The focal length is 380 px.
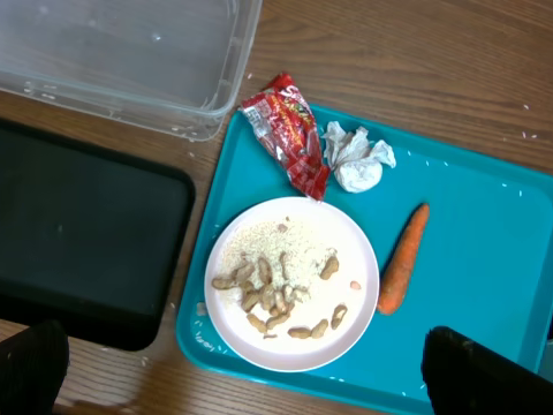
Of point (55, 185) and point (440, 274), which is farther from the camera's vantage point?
point (440, 274)

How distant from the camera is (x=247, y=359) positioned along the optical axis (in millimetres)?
387

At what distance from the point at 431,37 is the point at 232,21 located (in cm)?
22.8

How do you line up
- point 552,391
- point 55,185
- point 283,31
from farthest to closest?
point 283,31 → point 55,185 → point 552,391

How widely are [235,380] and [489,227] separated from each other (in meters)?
0.339

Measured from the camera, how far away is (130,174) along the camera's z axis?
0.388m

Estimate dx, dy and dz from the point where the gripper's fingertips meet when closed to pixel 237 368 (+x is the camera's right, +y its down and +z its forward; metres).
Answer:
(-0.033, 0.139, 0.303)

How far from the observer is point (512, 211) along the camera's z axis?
1.495ft

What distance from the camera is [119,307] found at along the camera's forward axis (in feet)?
1.274

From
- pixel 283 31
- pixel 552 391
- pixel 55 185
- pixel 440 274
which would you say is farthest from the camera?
pixel 440 274

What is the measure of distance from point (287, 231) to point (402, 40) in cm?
25.4

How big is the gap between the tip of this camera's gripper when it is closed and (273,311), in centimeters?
31.4

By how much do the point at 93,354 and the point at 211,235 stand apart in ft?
0.595

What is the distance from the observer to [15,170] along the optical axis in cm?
37.0

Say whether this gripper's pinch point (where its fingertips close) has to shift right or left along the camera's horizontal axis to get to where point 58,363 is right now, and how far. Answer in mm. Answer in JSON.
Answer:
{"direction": "left", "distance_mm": 45}

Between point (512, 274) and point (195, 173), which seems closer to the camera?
point (195, 173)

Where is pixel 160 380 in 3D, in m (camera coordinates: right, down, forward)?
(-0.127, 0.190, 0.399)

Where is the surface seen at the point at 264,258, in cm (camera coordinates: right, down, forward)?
(-1.4, 5.4, 39.5)

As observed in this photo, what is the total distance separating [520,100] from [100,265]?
0.513 metres

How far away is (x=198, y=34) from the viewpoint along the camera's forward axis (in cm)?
39.6

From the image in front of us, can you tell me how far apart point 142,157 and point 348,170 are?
21.8 cm

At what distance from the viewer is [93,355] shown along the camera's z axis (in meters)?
0.388

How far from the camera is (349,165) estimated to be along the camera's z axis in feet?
1.290

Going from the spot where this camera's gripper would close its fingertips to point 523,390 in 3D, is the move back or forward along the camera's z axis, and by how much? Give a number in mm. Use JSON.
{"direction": "back", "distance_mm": 28}

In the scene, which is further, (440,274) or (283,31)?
(440,274)

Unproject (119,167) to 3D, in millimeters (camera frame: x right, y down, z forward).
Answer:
(-168, -42, 386)

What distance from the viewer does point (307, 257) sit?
0.403 metres
